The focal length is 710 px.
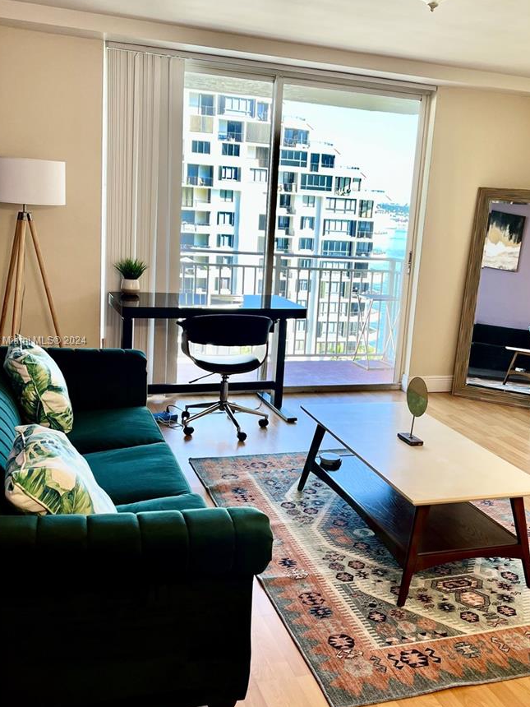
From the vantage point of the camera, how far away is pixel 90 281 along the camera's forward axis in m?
4.92

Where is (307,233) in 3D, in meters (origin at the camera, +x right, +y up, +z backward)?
(0.34, 0.94, -5.54)

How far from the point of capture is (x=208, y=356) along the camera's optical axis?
4.77m

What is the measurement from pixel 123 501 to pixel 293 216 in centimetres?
340

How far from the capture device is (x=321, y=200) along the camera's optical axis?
216 inches

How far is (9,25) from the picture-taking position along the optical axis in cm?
442

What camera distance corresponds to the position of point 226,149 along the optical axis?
518 centimetres

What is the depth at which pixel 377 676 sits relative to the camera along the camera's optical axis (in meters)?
2.33

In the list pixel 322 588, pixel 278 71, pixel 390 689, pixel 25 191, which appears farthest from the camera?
pixel 278 71

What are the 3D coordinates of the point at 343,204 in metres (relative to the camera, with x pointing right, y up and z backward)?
(0.62, 1.18, -5.57)

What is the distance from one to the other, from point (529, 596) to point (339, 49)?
3.71 metres

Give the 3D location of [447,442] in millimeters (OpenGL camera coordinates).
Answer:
(858, -419, -3308)

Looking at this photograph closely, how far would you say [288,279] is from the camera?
562 centimetres

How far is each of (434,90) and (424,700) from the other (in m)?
4.58

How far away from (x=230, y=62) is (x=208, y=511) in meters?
3.96

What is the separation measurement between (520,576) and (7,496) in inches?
85.3

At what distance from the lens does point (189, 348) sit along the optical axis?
4.75 metres

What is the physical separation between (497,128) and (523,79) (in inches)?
18.2

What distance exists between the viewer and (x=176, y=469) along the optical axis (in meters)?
2.84

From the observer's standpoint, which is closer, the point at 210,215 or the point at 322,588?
the point at 322,588

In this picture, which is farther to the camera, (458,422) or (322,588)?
(458,422)

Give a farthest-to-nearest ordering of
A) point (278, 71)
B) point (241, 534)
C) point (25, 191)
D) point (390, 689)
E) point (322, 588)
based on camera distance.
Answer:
point (278, 71) → point (25, 191) → point (322, 588) → point (390, 689) → point (241, 534)
